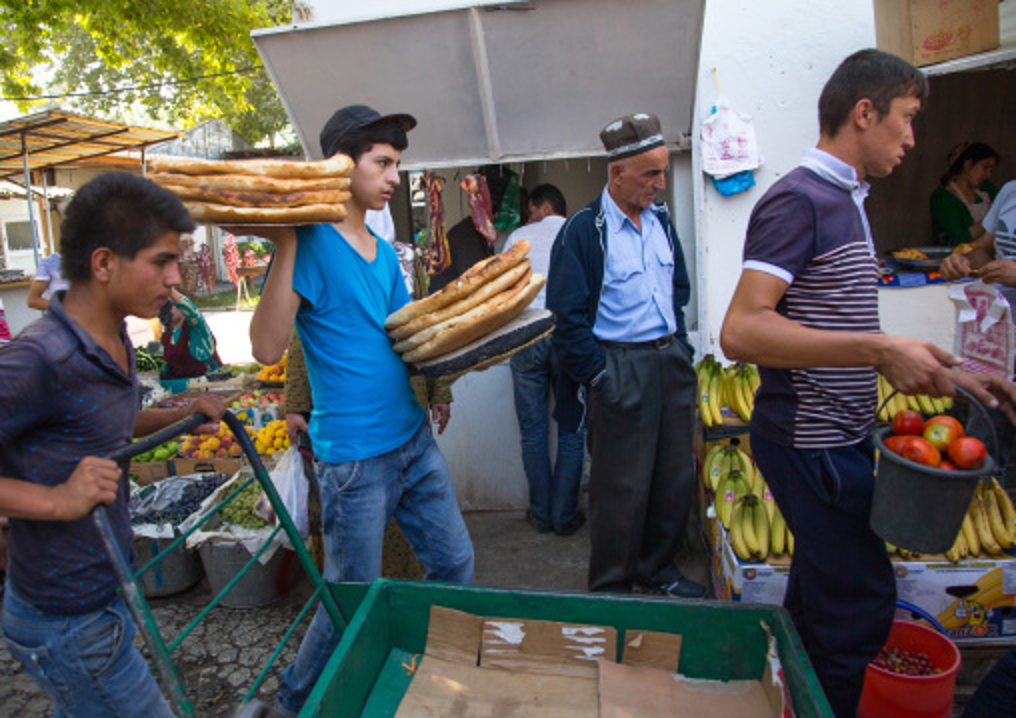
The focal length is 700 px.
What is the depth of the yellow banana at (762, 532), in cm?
324.6
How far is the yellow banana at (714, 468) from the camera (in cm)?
399.2
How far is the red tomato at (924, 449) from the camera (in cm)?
181.3
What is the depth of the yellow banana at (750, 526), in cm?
327.2
